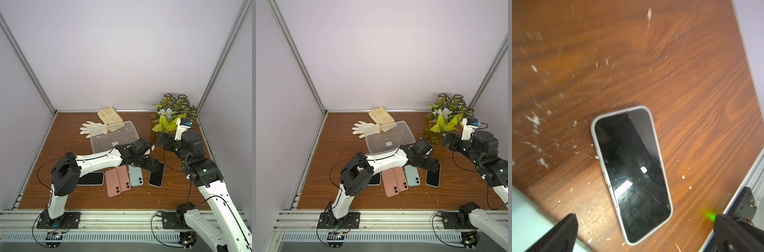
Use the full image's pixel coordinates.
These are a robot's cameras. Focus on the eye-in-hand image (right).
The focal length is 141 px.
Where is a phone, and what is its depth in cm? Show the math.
Position in the image: (632, 174)
Edge pixels: (618, 110), (648, 236)
Size in the image = √((648 - 618)² + (236 - 110)²) = 130 px
True size ≈ 16.1 cm
Distance from the camera = focal length × true size / size in the image = 141 × 16.1 / 130 = 17.5 cm
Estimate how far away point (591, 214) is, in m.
0.155
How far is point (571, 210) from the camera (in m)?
0.145
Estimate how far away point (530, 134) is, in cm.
12.9
